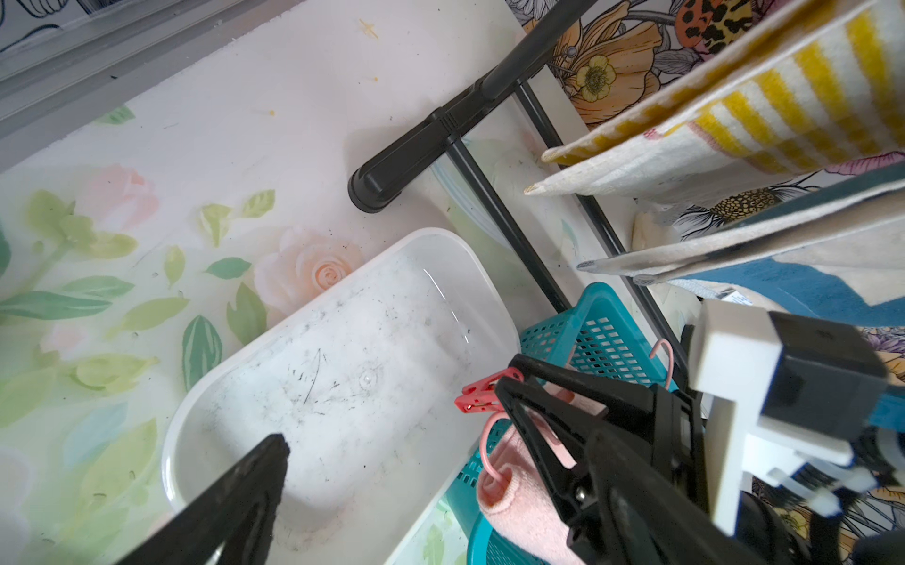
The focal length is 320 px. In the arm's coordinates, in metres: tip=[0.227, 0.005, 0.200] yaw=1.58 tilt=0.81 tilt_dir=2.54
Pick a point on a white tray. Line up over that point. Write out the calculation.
White tray: at (350, 379)
Spot straight below the gripper: (322, 376)
Gap right in the image ≈ 0.023 m
Gap up in the image ≈ -0.004 m
Image right, in the arm's axes = (cos(yaw), sin(yaw)) = (cos(1.58), sin(1.58)) = (-0.009, 1.000)
Image up, in the arm's axes = (-sin(yaw), cos(yaw)) = (-1.000, -0.009)
Move = gap right · image right + gap up · image up = 0.023 · (-0.009, 1.000) + (-0.004) · (-1.000, -0.009) = (0.004, 0.023) m
Goal = tip + move = (0.227, 0.005) + (0.004, 0.023) = (0.231, 0.028) m
Distance to move = √(0.004² + 0.023²) = 0.023 m
Lined up already (within 0.02 m)? 0.023 ≥ 0.02, so no
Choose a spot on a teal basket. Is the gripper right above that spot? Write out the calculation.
Teal basket: at (592, 336)
Spot straight below the gripper: (322, 376)
Gap right in the image ≈ 0.276 m
Gap up in the image ≈ 0.026 m
Image right, in the arm's axes = (cos(yaw), sin(yaw)) = (cos(1.58), sin(1.58)) = (-0.009, 1.000)
Image up, in the arm's axes = (-sin(yaw), cos(yaw)) = (-1.000, -0.009)
Move = gap right · image right + gap up · image up = 0.276 · (-0.009, 1.000) + 0.026 · (-1.000, -0.009) = (-0.028, 0.276) m
Goal = tip + move = (0.227, 0.005) + (-0.028, 0.276) = (0.199, 0.281) m
Distance to move = √((-0.028)² + 0.276²) = 0.277 m
Lined up (within 0.02 m)? 0.277 ≥ 0.02, so no
